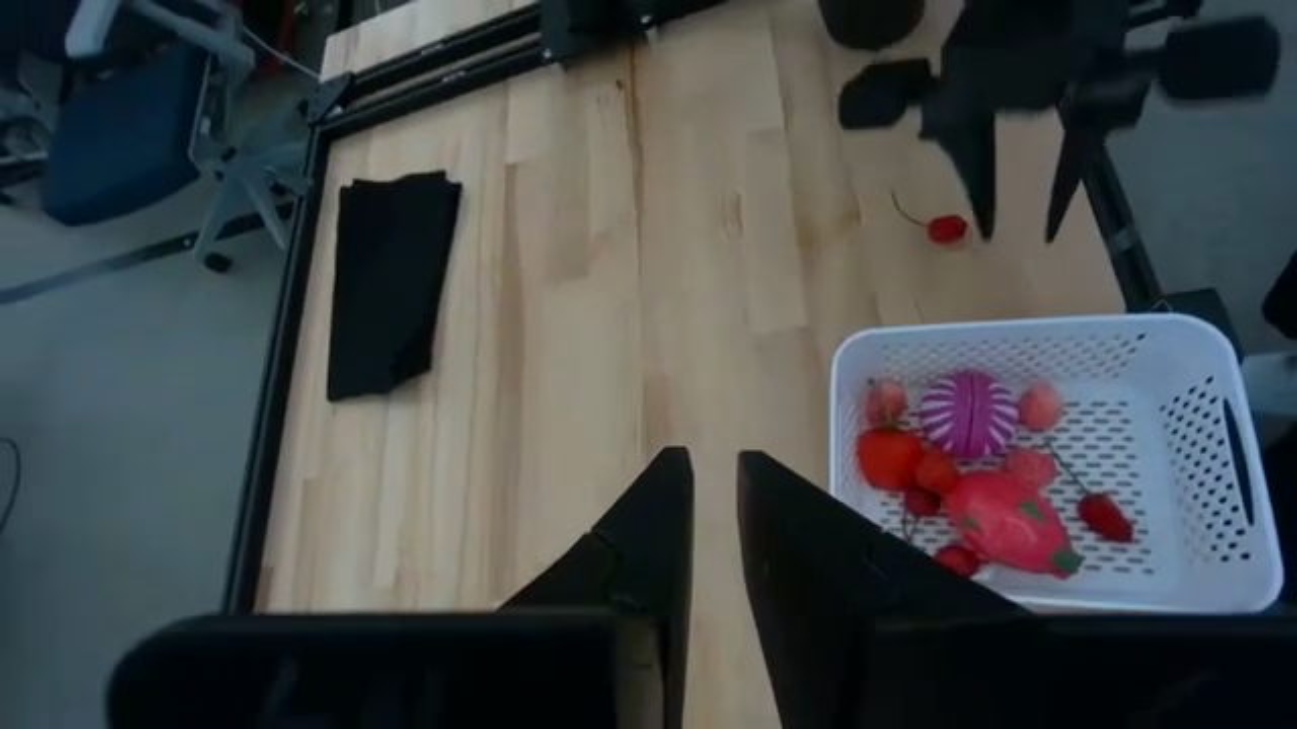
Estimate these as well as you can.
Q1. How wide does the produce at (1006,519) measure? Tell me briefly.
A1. Probably around 0.046 metres.

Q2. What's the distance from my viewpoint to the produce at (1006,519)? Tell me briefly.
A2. Close to 0.367 metres.

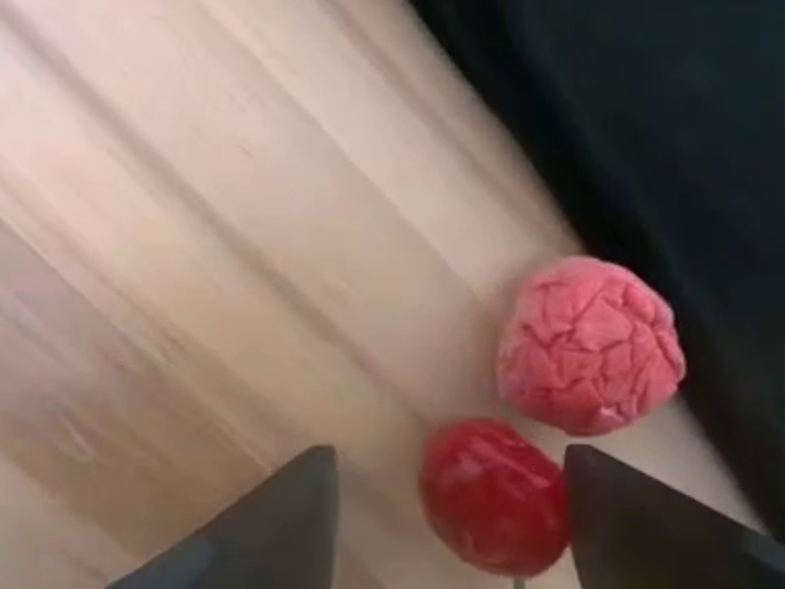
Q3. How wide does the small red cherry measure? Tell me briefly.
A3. Probably around 0.023 metres.

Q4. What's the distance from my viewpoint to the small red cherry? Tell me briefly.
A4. Close to 0.102 metres.

